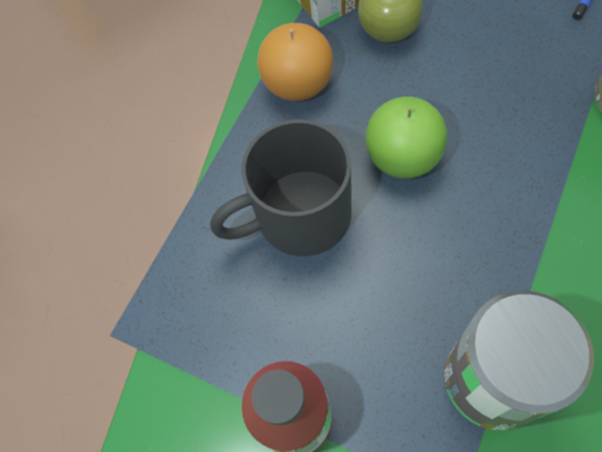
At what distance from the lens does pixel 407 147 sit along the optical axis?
0.48 m

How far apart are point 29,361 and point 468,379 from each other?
1.04 meters

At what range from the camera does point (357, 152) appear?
544 mm

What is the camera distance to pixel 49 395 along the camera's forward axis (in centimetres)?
115.1

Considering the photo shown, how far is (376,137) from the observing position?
0.49 m

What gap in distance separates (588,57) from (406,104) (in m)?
0.21

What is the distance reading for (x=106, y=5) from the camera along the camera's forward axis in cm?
154.4

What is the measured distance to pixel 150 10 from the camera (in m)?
1.53

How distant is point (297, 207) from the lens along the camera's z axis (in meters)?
0.52

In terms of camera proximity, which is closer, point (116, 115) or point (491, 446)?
point (491, 446)

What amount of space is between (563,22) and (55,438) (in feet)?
3.49

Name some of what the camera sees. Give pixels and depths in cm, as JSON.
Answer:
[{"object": "mug", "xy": [294, 183], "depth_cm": 53.2}, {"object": "bottle", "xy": [287, 408], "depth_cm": 34.6}, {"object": "can", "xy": [519, 360], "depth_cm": 35.1}]

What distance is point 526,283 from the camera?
18.96 inches

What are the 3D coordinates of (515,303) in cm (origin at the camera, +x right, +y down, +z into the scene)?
(13.2, 4.7, 36.5)

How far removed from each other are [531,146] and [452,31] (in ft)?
0.48

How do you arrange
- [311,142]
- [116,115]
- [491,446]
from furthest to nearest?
[116,115] > [311,142] > [491,446]

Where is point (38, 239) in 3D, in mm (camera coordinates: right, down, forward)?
(-555, 29, 1288)
